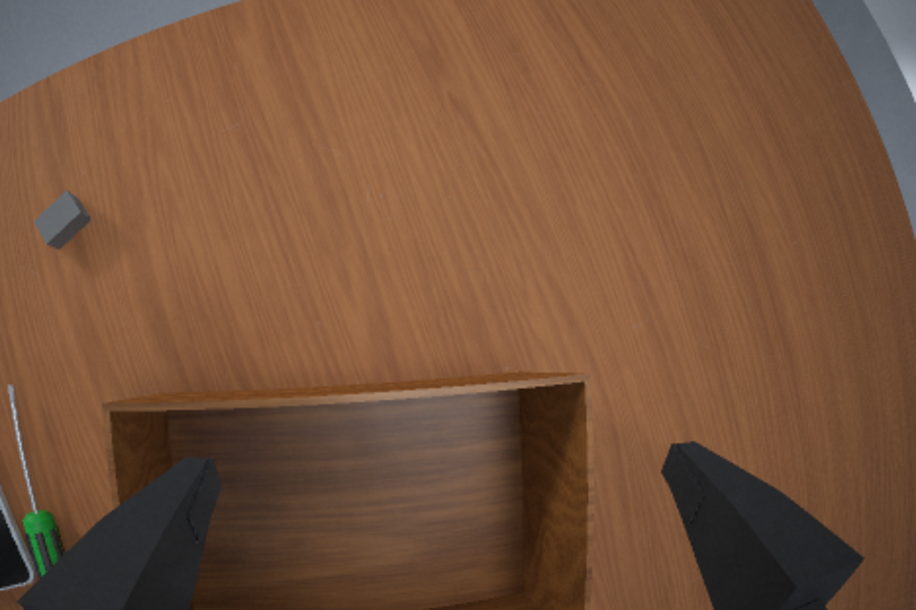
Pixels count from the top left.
Looking down the gripper's axis, how far ahead of the tips is the screwdriver (millimetres)?
Answer:
74
Looking down the gripper's axis, how far ahead of the tips is the block (millimetres)?
Answer:
170
Looking down the gripper's axis, how far ahead of the tips is the bin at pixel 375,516 (millimetres)?
Answer:
116
Looking down the gripper's axis, how far ahead of the tips is the spot at pixel 22,434 (millimetres)?
Answer:
112
The block: lateral and vertical shift needed to align the TCP (millimetres)? Count left and up as positive.
Answer:
(203, 11)
How far should the hand move laterally to line up with the bin (millimetres)? Positive means left.
Answer:
21
Up or down relative to the camera picture to get the arm pointing at the screwdriver?
Answer:
down
